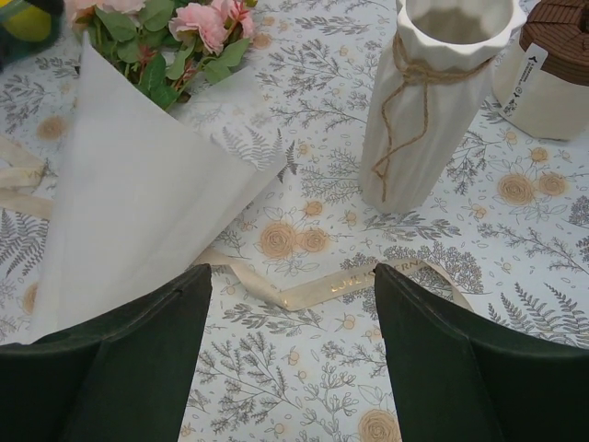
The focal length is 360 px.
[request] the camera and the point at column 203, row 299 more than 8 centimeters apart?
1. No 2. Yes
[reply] 2
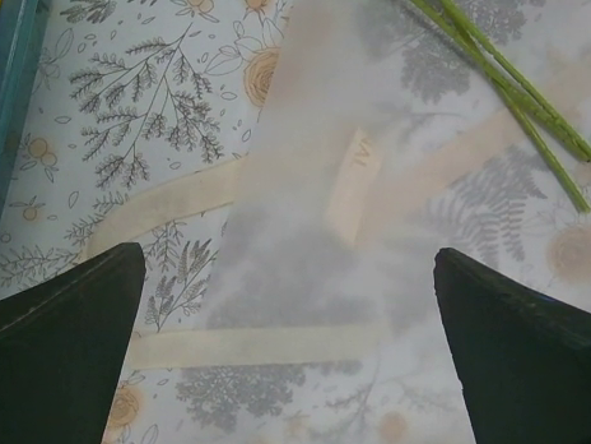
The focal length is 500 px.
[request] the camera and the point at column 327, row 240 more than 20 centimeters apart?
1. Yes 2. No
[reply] 1
